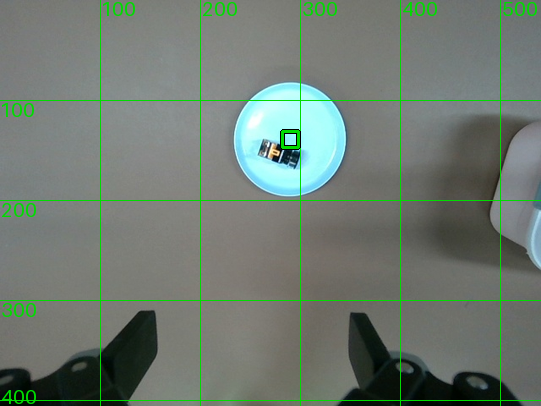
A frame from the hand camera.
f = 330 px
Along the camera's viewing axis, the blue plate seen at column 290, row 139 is 55.8 cm out.
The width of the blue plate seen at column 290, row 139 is 18.8 cm.
